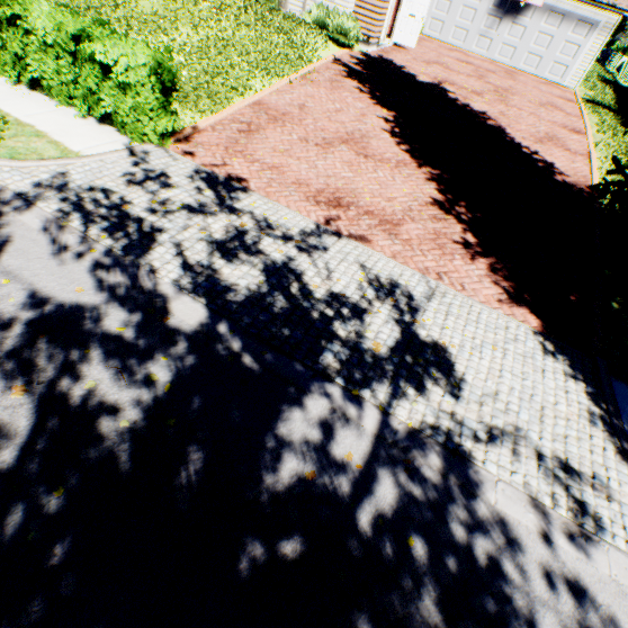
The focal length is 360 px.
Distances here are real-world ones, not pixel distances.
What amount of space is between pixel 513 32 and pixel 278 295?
23.5 metres

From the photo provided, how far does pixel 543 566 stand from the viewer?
145 inches

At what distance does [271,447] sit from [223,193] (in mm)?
5443

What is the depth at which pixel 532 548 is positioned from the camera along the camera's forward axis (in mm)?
3786

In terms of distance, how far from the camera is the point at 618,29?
42.5m

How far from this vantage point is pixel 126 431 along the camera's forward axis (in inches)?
153

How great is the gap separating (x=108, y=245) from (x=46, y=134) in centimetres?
376

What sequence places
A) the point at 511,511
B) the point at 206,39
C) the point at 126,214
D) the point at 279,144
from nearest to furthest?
the point at 511,511 < the point at 126,214 < the point at 279,144 < the point at 206,39

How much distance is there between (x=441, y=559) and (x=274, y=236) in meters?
5.46

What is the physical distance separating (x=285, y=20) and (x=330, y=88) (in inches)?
172

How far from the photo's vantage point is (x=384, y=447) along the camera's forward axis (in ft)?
14.1

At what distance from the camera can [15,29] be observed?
778 centimetres

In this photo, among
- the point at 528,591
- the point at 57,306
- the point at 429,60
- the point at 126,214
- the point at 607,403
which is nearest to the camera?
the point at 528,591

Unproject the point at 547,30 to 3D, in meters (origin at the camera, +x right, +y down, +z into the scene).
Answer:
(12.46, -15.05, 18.83)

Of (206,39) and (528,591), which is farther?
(206,39)

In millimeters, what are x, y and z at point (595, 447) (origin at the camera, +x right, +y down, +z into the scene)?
(3958, 1875, 4850)

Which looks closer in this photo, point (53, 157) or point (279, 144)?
point (53, 157)

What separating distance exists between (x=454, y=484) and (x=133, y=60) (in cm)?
883

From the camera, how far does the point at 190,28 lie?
13091mm

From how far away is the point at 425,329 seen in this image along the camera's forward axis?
5.83m

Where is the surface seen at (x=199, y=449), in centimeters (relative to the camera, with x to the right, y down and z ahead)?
(-121, 145, 389)

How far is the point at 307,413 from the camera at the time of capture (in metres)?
4.41
